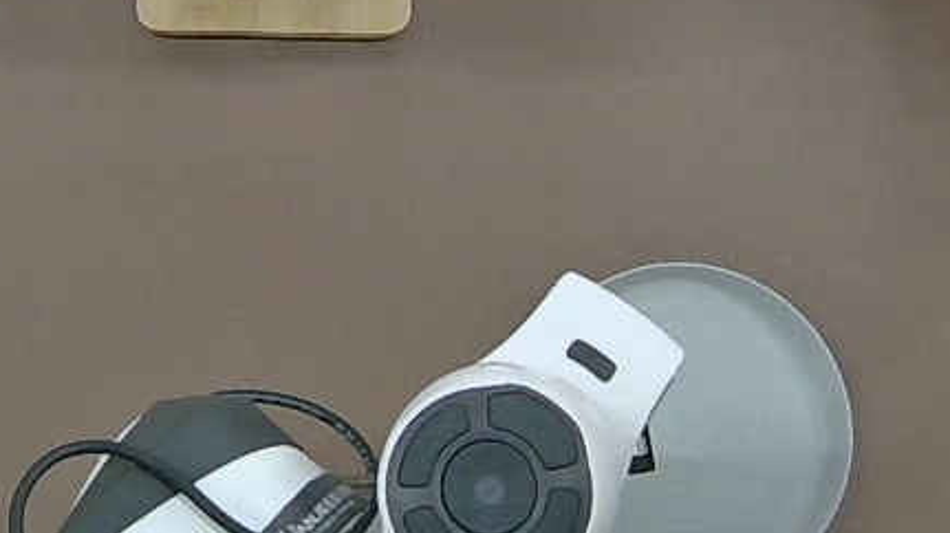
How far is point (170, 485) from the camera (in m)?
0.56
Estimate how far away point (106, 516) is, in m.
0.55
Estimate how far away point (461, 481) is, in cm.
51.2
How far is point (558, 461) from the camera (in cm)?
51.4
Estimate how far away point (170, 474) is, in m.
0.56
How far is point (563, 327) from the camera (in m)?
0.66
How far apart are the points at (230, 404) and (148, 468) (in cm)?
4.6
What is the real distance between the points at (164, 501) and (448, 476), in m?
0.11
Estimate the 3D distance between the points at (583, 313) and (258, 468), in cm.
17.2
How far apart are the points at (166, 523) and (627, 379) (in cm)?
21.4
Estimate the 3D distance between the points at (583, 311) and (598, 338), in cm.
1.3
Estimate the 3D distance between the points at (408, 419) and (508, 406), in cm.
3.4
